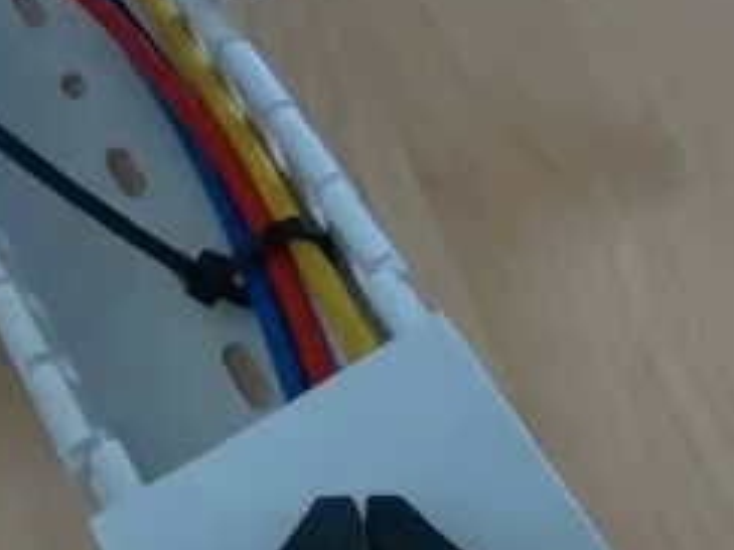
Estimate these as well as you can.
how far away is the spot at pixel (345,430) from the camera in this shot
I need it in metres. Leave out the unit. 0.116
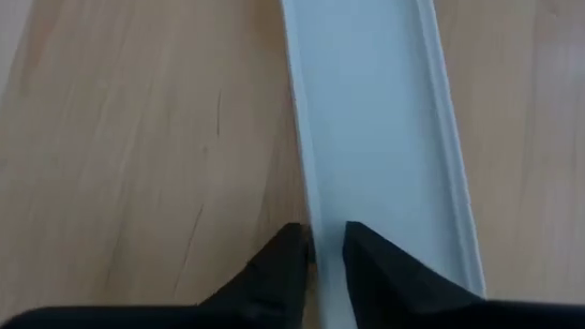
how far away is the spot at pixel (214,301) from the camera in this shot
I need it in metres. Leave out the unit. 0.059
